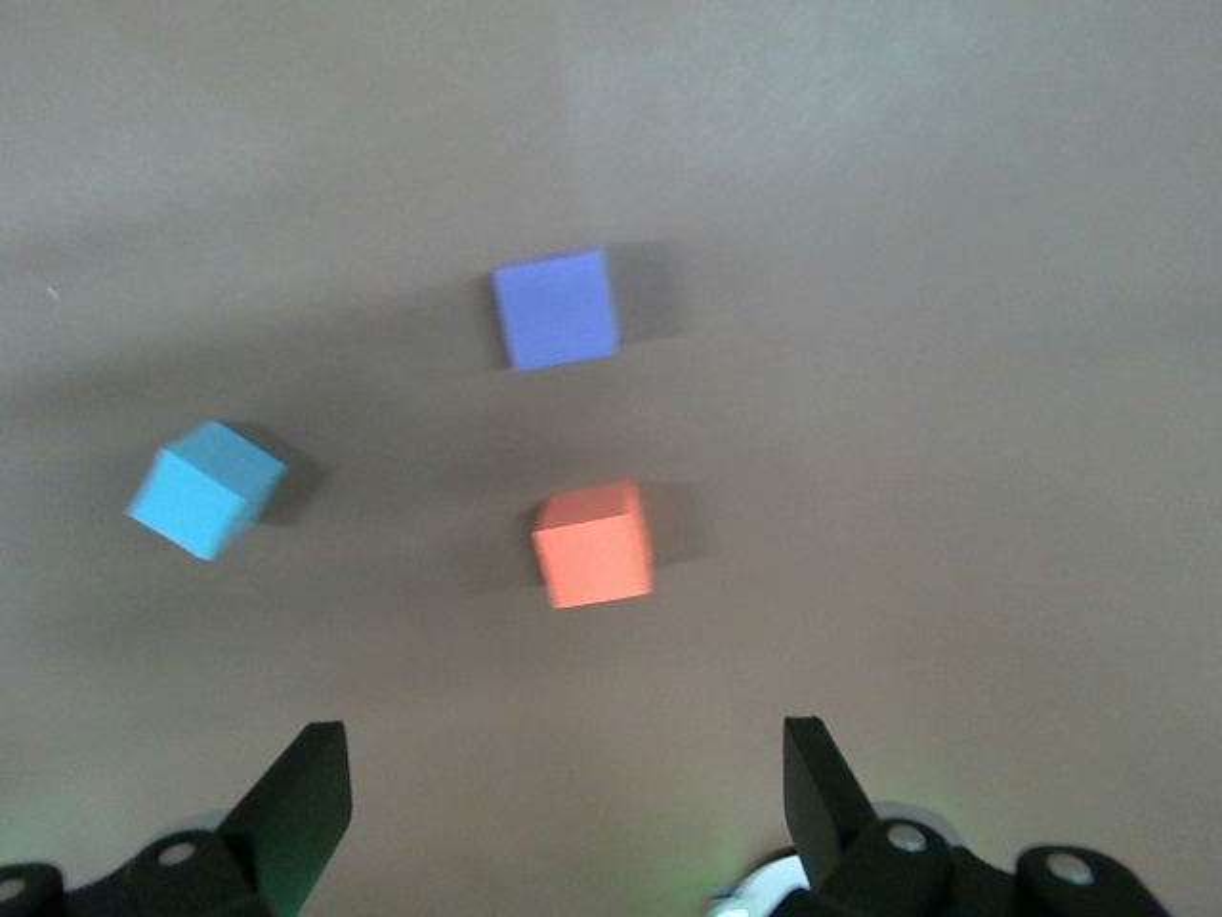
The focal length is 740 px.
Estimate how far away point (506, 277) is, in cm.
42.4
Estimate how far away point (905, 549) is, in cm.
53.6
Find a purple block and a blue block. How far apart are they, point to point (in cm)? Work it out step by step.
Purple block: at (556, 310), depth ≈ 42.7 cm
Blue block: at (207, 491), depth ≈ 47.7 cm
Offset in the image plane ≈ 25.5 cm
Depth offset = 47.7 - 42.7 = 5.0 cm
Straight-line distance = sqrt(offset in the image plane^2 + depth offset^2) = sqrt(25.5^2 + 5.0^2) = 26.0 cm
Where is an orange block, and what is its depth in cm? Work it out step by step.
Pixel: (594, 545)
Edges: (581, 490), (604, 603)
Span in the image = sqrt((604 - 581)^2 + (603 - 490)^2) = 115 px
Actual span ≈ 8.0 cm
Depth = focal length * actual span / span in the image = 740 * 8.0 / 115 = 51.5 cm
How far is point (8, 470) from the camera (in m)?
0.552
